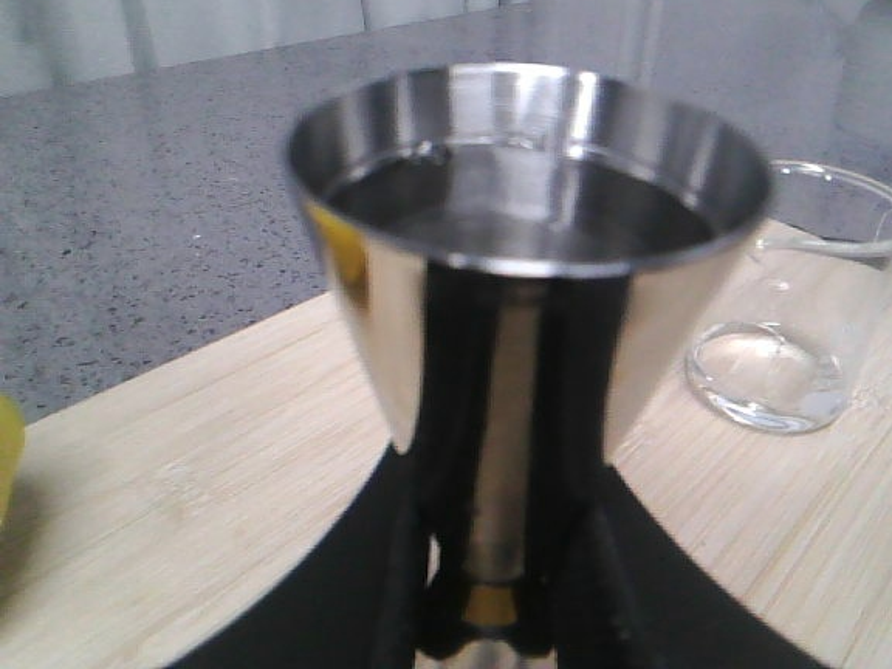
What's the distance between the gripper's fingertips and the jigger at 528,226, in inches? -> About 1.8 in.
